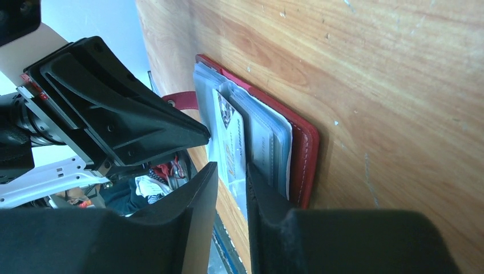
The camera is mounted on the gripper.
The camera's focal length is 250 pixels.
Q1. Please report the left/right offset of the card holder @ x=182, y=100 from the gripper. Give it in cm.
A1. Looks like 5.4 centimetres to the left.

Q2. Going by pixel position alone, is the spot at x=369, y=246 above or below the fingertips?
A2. In the shot, the spot at x=369, y=246 is below the fingertips.

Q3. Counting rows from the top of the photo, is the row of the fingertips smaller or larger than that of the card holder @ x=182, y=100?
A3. The row number is larger for the fingertips.

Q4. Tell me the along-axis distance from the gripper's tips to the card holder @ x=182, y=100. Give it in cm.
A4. 11.2 centimetres forward.

